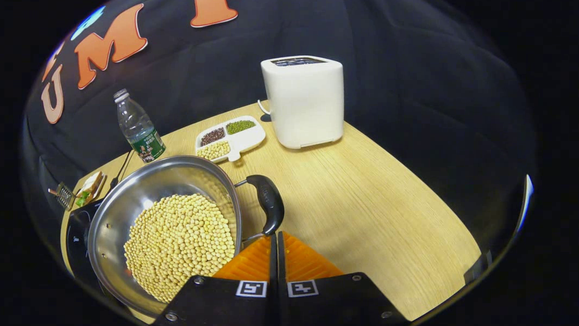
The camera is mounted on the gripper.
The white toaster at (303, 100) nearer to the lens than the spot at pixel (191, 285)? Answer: No
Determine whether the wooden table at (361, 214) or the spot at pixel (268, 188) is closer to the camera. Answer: Should be the spot at pixel (268, 188).
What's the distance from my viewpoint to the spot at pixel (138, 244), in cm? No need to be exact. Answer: Close to 17 centimeters.
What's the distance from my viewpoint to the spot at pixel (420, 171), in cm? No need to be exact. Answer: The depth is 59 centimeters.
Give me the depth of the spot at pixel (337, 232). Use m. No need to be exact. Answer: Estimated at 0.18 meters.
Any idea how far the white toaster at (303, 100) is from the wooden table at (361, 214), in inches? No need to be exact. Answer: My estimate is 8 inches.
